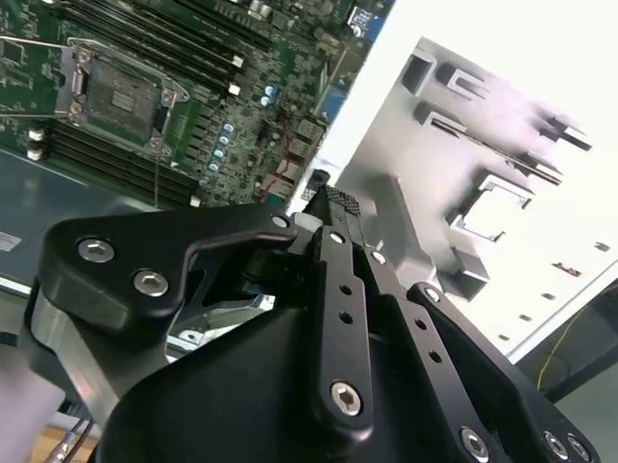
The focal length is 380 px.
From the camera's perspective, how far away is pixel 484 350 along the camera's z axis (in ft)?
0.338

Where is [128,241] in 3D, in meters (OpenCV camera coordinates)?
(-0.038, 0.003, 0.080)

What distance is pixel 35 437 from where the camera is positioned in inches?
15.13

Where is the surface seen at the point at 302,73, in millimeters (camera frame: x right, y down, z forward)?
(-4, -129, 316)

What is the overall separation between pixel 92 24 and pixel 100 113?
0.233ft

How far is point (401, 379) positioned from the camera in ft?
0.277

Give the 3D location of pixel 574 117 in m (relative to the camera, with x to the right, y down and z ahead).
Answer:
(0.238, -0.100, 0.338)

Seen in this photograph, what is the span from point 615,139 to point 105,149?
1.558 feet

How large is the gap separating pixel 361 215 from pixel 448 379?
32.1 centimetres

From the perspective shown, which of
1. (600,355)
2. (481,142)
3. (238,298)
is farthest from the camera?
(600,355)

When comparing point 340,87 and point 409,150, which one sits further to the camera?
point 409,150

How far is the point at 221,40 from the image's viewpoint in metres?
0.303

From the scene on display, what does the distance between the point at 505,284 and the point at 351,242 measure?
15.10 inches

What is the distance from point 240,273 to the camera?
10.9 cm

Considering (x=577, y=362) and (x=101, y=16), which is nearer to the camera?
(x=101, y=16)

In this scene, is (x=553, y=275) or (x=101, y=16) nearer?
(x=101, y=16)

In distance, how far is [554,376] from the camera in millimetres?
1723

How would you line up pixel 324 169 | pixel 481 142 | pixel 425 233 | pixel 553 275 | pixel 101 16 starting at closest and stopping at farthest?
pixel 324 169, pixel 101 16, pixel 481 142, pixel 425 233, pixel 553 275

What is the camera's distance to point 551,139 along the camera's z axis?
32.9cm

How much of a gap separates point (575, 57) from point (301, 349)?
365mm

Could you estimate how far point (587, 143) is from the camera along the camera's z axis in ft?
1.061

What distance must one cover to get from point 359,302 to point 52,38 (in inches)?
13.90

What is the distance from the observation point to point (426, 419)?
73 mm
